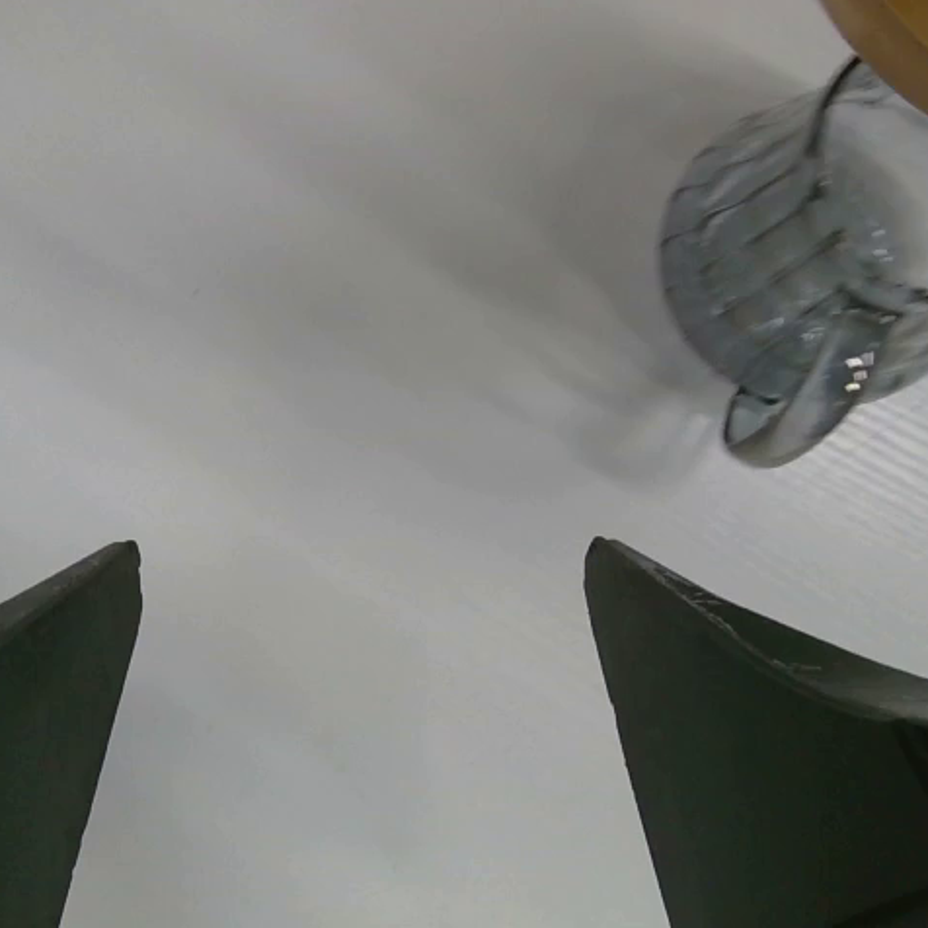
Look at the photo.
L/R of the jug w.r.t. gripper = right
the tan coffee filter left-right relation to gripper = right
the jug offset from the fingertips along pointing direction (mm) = 153
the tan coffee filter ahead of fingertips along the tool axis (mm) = 76
